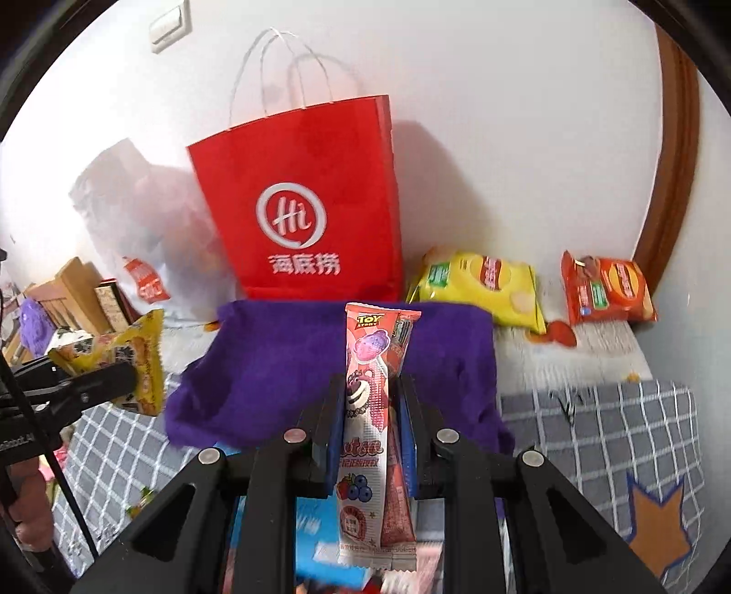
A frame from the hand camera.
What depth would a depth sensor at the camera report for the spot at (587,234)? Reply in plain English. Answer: Along the camera's viewing axis, the spot at (587,234) is 14.0 inches out.
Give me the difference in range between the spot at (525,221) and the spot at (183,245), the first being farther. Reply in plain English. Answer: How much farther the spot at (525,221) is than the spot at (183,245) from the camera: 2.0 inches.
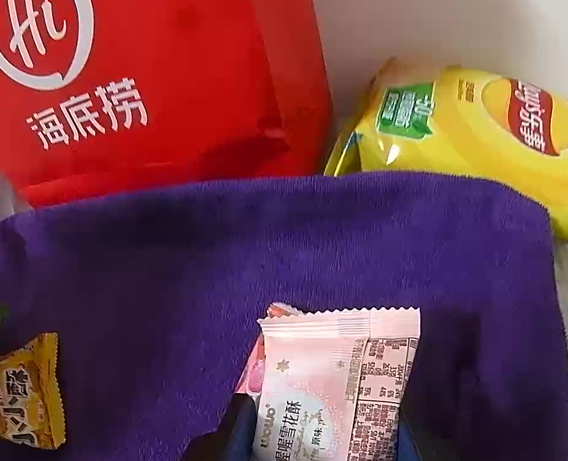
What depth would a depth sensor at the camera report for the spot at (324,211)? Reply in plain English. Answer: Along the camera's viewing axis, the spot at (324,211) is 7.1 inches out.
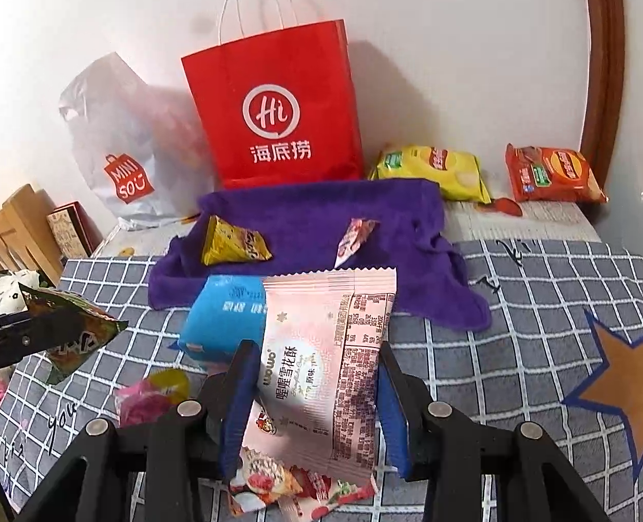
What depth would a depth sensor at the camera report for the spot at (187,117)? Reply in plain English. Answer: Along the camera's viewing axis, the spot at (187,117) is 19.3 inches out.
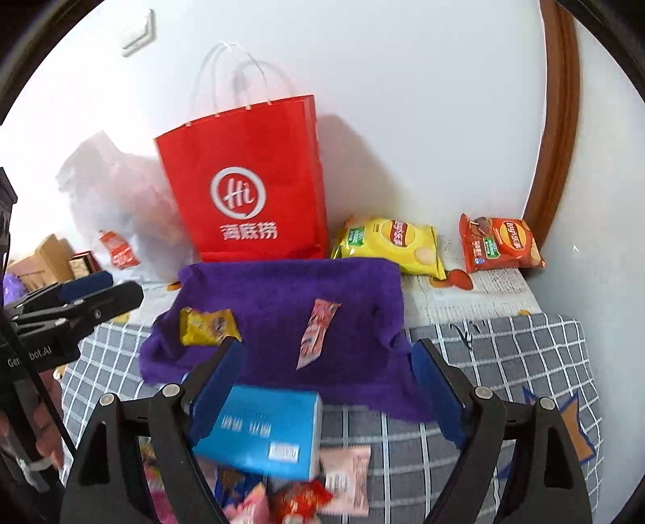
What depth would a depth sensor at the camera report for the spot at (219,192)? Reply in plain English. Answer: Along the camera's viewing axis, the spot at (219,192) is 12.7 inches out.
